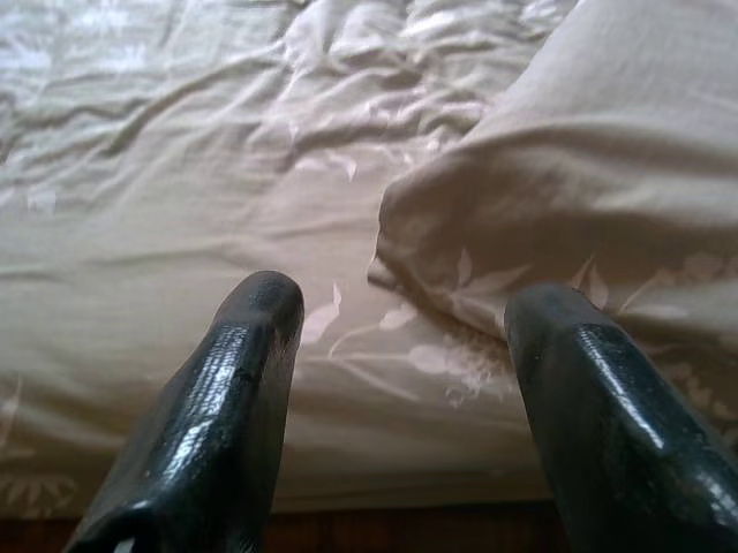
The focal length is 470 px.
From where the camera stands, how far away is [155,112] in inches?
19.49

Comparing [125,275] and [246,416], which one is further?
[125,275]

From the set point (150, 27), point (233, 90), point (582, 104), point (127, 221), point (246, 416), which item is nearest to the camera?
point (246, 416)

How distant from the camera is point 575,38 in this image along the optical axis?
36.7cm

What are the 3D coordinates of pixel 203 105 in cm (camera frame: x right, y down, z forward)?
(-17.7, -18.1, 49.7)

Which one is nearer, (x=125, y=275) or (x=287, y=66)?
(x=125, y=275)

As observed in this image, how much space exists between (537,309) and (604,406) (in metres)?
0.029

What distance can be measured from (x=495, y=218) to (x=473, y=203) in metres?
0.018

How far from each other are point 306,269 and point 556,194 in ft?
0.652

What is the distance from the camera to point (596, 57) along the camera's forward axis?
13.48 inches

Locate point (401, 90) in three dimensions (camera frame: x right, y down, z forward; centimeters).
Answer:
(3.4, -19.6, 49.6)

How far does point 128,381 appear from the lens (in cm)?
34.5

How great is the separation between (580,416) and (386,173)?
1.263 ft

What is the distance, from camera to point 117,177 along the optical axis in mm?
449

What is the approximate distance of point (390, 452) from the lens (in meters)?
0.340

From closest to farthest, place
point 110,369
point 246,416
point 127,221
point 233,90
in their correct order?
point 246,416 → point 110,369 → point 127,221 → point 233,90

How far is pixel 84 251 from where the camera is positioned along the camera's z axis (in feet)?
1.325

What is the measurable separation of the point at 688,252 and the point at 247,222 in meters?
0.329

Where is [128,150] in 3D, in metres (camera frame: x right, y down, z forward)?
(-0.242, -0.125, 0.468)

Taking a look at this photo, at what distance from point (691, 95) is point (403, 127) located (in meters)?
0.243

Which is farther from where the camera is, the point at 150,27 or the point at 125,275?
the point at 150,27

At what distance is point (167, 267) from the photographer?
0.392 m

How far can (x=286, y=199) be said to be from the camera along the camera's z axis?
427 millimetres
